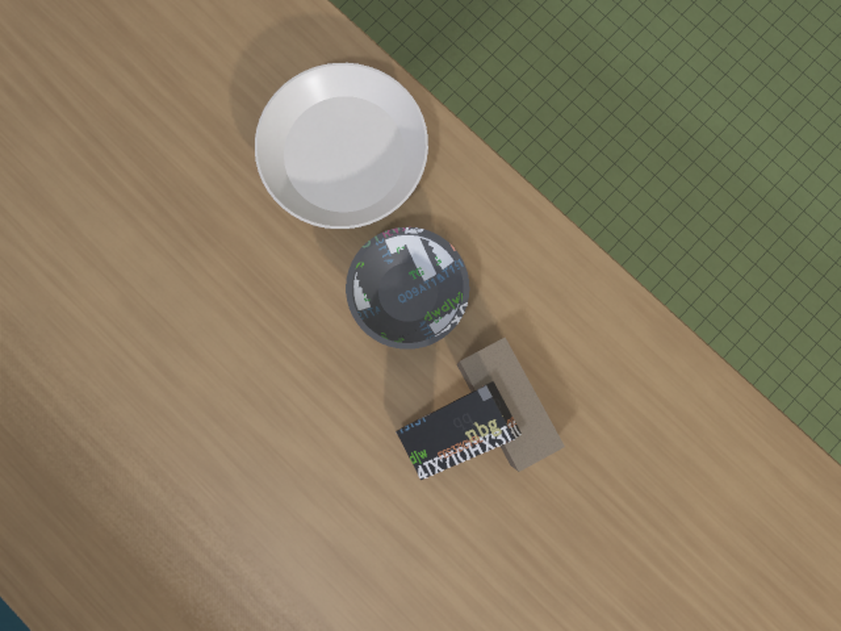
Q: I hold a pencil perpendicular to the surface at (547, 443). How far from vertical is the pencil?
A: 0 degrees
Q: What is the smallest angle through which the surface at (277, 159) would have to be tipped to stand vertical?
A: 46 degrees
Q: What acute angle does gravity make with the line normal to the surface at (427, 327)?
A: 48 degrees
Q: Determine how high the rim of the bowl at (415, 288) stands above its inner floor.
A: 2.3 cm
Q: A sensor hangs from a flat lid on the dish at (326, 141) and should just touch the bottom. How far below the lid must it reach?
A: 2.0 cm
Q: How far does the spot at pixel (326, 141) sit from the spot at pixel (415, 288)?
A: 15.2 cm
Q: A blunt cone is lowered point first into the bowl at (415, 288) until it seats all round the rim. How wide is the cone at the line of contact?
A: 9.0 cm
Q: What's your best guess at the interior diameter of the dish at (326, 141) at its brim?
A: 14.1 cm
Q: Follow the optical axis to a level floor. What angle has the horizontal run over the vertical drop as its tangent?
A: 7 degrees
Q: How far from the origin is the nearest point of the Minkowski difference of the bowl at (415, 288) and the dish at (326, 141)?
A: 1.3 cm
